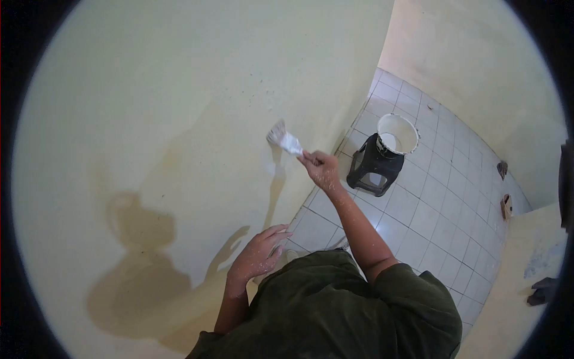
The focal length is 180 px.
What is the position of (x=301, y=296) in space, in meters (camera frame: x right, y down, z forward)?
(0.017, 0.206, 0.297)

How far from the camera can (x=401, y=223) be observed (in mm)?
1368

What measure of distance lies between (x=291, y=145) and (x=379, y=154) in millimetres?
882

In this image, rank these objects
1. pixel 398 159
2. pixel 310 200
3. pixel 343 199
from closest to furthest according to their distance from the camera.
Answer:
pixel 343 199 → pixel 398 159 → pixel 310 200

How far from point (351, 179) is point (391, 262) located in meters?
1.173

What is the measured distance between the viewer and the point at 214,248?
0.461 m

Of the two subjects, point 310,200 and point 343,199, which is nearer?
point 343,199

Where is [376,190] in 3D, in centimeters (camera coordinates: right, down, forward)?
(69.1, 4.0, 138.8)

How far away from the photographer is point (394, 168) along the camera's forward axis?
1.133m

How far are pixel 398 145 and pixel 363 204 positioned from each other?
601 millimetres

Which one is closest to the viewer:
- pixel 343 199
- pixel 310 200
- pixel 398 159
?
pixel 343 199

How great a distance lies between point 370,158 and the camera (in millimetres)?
1162

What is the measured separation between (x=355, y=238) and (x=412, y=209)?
1.353 meters

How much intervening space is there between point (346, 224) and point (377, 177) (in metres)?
1.270

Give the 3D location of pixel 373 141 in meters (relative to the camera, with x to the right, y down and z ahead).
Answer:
(0.551, -0.294, 1.135)

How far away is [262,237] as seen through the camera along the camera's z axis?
0.410m

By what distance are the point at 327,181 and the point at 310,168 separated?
55mm

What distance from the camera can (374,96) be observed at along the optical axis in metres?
1.705

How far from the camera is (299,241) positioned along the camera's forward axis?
4.733ft

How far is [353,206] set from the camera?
44.4cm

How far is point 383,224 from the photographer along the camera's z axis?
54.34 inches

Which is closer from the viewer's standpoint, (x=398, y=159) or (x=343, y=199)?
(x=343, y=199)
